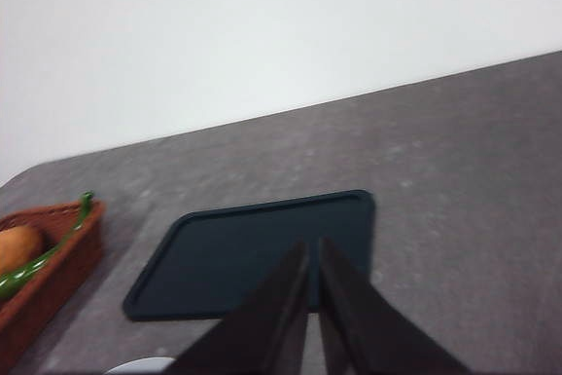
Q: Tell me the sideways offset of the black tray @ <213, 256> relative to the end effector. Measure in centimeters.
A: left by 11.1 centimeters
Q: Teleop check — nudging the hand 60 centimeters forward, would it still be short of the black tray @ <213, 256>? Reply YES or NO.
A: NO
Q: Does the hand have to go higher or lower in its camera image to point at the black tray @ <213, 256>?
A: down
